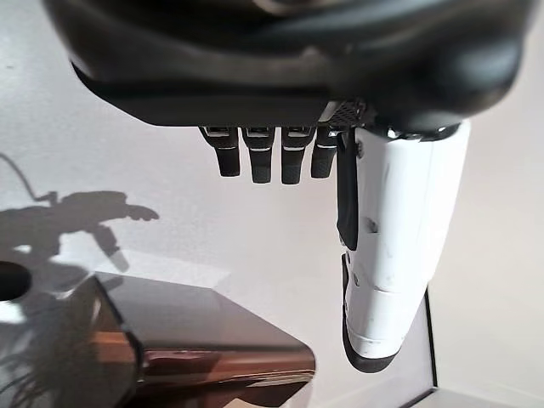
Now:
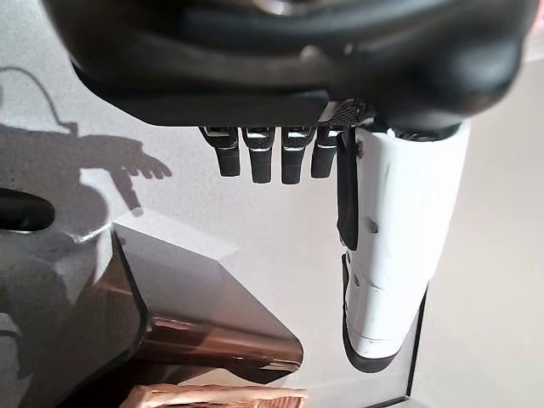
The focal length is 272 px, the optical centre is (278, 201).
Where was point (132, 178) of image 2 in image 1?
[108, 221]
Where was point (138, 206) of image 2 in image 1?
[119, 248]
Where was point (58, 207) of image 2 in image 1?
[34, 268]
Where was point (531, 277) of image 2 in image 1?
[520, 239]
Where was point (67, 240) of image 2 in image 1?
[50, 299]
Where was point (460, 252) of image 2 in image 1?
[449, 230]
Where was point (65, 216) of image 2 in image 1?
[43, 275]
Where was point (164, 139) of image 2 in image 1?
[135, 177]
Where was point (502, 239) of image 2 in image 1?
[484, 209]
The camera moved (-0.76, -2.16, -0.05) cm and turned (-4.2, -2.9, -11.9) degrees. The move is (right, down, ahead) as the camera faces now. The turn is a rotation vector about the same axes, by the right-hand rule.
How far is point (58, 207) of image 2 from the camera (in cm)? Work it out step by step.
Match in image 1: (34, 268)
Lens distortion: small
Without the rotation = (34, 268) rotated by (4.2, 2.9, 11.9) degrees = (54, 198)
Shift in y = 198 - 207 = -9 px, too small to triangulate
Depth by eye: about 52.6 cm
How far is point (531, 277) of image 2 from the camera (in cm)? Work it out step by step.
Match in image 1: (520, 239)
Lens distortion: small
Without the rotation = (520, 239) rotated by (4.2, 2.9, 11.9) degrees = (530, 272)
Shift in y = 272 - 277 = -5 px, too small to triangulate
Depth by eye: about 126.8 cm
